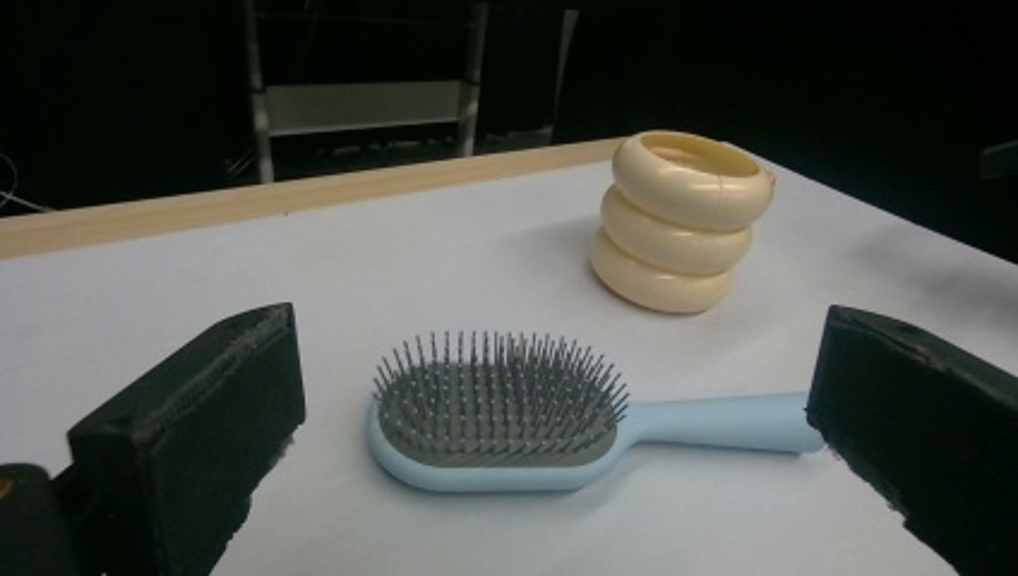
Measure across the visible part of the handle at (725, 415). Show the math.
Actual size ≈ 2.2 cm
Endpoints: (725, 399), (725, 445)
Size in the image = 445 − 399 = 46 px
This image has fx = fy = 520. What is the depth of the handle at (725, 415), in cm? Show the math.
Depth = focal length × actual size / size in the image = 520 × 2.2 / 46 = 24.9 cm
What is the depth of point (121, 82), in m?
1.203
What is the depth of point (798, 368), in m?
0.333
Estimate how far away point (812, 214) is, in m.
0.551
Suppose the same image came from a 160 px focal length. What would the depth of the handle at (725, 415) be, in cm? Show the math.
Depth = focal length × actual size / size in the image = 160 × 2.2 / 46 = 7.7 cm
